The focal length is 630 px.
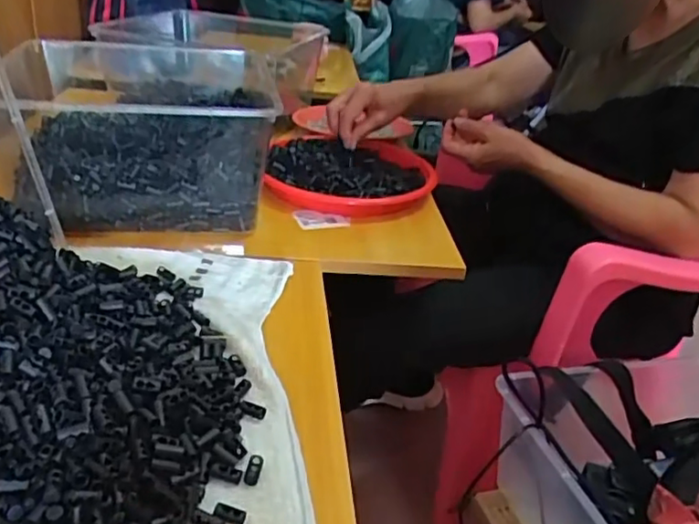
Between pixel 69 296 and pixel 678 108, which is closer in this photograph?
pixel 69 296

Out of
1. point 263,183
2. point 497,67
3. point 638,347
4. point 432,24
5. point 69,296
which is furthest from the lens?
point 432,24

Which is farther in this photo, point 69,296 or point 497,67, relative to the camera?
point 497,67

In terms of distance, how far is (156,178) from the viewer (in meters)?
0.62

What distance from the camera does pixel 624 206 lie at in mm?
823

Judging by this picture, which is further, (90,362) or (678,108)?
(678,108)

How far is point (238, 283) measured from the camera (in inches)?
23.13

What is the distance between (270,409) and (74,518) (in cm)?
14.8

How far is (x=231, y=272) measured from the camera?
603mm

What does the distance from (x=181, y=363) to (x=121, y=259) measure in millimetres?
176

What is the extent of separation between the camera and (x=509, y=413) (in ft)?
2.37

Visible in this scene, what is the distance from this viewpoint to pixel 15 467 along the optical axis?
1.157 feet

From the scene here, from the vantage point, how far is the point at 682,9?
80.8cm

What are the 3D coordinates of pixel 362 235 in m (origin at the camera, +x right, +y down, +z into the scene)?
(0.016, -0.032, 0.779)

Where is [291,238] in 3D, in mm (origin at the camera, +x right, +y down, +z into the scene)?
(-70, -28, 762)

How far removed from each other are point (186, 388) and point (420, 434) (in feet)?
2.58

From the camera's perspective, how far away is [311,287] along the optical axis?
673mm

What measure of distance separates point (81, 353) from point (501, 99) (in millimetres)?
814

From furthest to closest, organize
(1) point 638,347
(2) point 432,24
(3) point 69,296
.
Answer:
(2) point 432,24, (1) point 638,347, (3) point 69,296

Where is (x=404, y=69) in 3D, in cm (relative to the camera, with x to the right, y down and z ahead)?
(17.4, -61.3, 199.8)

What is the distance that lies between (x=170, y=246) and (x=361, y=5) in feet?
5.47

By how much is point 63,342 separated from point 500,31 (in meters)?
2.24

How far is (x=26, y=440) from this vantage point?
357mm
